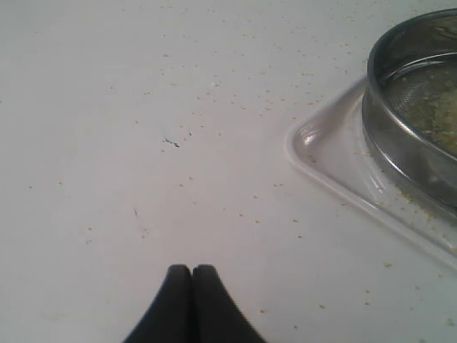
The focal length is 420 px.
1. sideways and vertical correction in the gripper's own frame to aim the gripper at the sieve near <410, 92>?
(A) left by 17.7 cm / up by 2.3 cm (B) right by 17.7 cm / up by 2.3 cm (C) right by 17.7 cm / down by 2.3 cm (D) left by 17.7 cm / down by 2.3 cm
B
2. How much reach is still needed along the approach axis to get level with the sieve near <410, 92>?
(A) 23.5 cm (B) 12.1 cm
A
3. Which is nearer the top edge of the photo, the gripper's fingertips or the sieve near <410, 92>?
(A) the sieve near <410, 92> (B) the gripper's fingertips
A
